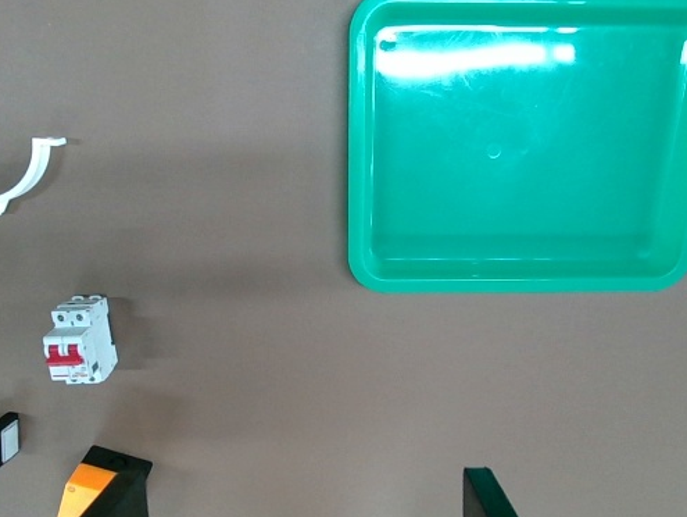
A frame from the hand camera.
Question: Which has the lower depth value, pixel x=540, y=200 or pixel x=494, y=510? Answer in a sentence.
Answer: It's pixel x=494, y=510.

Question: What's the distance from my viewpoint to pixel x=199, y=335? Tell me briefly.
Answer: Estimated at 55.3 cm.

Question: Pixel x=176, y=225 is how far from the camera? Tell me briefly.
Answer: 52.1 cm or so.

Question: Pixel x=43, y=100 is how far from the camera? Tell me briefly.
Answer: Roughly 48.6 cm.

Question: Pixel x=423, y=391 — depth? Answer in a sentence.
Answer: Its depth is about 57.6 cm.

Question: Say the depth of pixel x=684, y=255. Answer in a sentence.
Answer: It's roughly 51.3 cm from the lens.

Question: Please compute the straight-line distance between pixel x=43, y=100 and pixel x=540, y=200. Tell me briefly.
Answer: Best guess: 47.0 cm.

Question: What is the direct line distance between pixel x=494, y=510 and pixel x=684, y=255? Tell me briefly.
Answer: About 49.3 cm apart.

